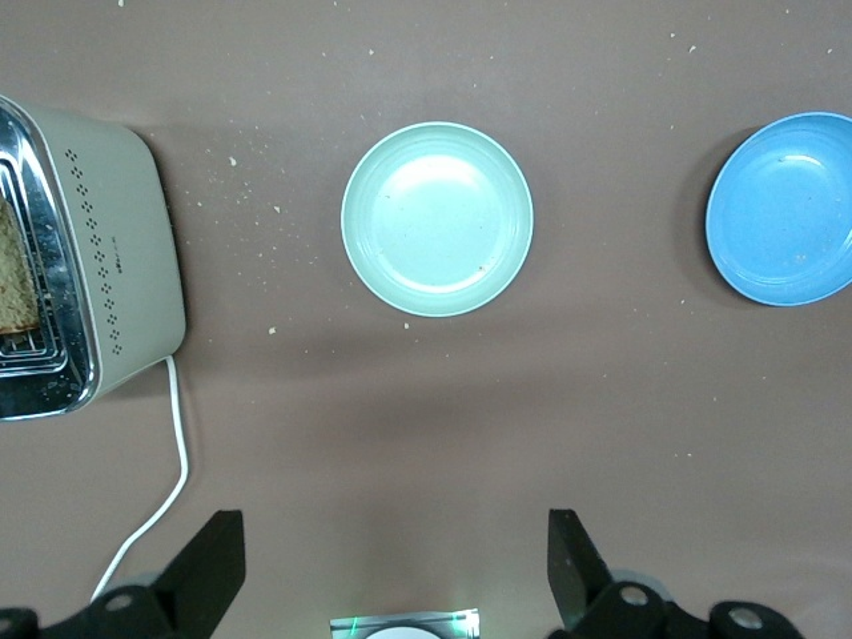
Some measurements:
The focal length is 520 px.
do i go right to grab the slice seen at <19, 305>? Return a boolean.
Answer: False
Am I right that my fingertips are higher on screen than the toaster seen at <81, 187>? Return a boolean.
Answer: False.
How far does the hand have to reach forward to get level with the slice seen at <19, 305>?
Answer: ~9 inches.
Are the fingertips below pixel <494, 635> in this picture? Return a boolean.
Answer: False.
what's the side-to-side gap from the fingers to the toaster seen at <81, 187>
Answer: Left: 10 inches.
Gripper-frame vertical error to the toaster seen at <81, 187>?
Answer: Up: 6 inches.
